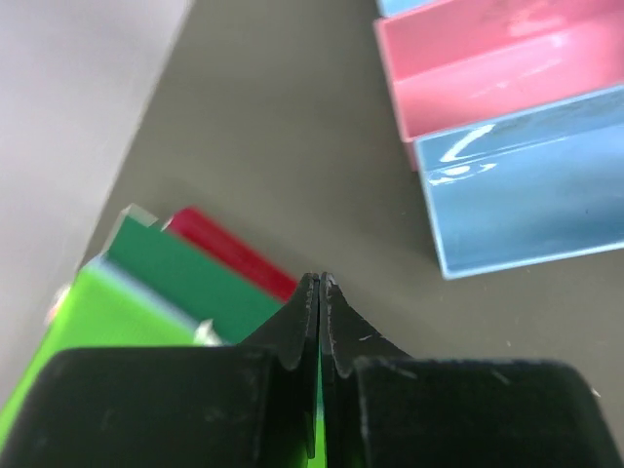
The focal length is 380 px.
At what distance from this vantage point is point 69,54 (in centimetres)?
27.4

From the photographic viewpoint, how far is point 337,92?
0.965 feet

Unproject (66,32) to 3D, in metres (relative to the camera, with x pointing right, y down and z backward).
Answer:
(-0.177, -0.143, -0.267)

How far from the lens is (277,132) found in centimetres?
30.5

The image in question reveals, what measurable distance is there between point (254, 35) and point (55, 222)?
230mm

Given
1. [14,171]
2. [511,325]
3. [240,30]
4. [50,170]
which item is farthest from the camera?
[240,30]

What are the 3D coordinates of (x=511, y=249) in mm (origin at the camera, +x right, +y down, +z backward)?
(125, 9, -244)

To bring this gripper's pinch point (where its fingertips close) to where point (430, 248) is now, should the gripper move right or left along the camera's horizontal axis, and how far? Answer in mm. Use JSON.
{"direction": "right", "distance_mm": 77}

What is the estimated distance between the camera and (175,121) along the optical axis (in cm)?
33.5

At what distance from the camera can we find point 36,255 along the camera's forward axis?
0.310 meters

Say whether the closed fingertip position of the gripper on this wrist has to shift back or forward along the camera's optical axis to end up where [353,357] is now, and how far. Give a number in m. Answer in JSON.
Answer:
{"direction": "back", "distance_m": 0.078}

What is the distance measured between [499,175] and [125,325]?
26.4 cm

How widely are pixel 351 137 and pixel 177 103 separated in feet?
0.536

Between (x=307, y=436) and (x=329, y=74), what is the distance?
28.2cm

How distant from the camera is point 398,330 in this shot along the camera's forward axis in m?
0.261

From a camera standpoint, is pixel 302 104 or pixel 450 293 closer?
pixel 450 293

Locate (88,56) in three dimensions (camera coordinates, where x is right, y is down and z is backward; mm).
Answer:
(-174, -136, -286)

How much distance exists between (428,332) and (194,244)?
0.602 feet

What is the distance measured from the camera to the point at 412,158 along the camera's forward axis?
257 mm

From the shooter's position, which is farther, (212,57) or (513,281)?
(212,57)

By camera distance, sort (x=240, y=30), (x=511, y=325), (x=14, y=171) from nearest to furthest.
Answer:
(x=511, y=325), (x=14, y=171), (x=240, y=30)

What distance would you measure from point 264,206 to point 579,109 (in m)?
0.211

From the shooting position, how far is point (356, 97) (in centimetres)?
28.9

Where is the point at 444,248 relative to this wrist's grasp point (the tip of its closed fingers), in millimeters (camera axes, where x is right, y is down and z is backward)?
(84, -10, -106)

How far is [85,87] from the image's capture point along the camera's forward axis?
293 mm

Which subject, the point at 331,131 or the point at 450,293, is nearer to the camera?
the point at 450,293

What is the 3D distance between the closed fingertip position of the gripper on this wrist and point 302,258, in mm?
139
